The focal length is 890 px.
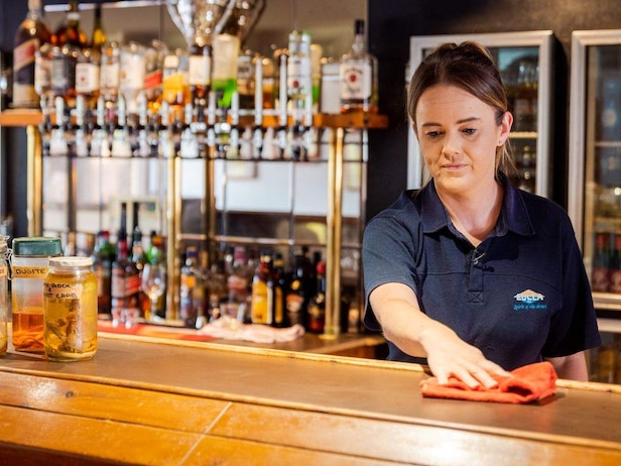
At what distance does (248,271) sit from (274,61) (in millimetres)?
1027

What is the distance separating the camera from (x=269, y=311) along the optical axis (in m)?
4.18

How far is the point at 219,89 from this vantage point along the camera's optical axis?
409 cm

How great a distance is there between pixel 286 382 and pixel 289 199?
2971mm

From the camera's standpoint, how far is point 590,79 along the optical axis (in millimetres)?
3810

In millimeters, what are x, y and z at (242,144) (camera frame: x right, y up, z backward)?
(-341, 443, -4468)

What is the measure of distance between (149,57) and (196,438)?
10.8 feet

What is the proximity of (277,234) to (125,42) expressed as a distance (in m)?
1.33

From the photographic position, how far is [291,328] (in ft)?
13.4

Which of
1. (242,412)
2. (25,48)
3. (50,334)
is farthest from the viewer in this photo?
(25,48)

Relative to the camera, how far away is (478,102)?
1920 mm

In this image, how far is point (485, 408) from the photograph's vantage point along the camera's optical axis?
4.46 feet

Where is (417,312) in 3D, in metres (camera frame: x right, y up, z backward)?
(0.20, -0.15, -1.65)

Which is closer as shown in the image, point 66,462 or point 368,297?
point 66,462

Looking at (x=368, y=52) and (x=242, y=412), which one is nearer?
(x=242, y=412)

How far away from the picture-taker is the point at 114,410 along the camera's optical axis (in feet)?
4.70

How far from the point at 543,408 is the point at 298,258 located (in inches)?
115

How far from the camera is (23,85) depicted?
4.58 metres

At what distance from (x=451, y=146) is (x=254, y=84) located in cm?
237

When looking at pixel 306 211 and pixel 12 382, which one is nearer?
pixel 12 382

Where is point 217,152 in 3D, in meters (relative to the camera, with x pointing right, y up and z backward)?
(-0.47, 0.40, -4.44)

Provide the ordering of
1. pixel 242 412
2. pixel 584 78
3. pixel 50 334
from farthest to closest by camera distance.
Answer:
1. pixel 584 78
2. pixel 50 334
3. pixel 242 412

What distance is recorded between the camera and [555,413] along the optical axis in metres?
1.34
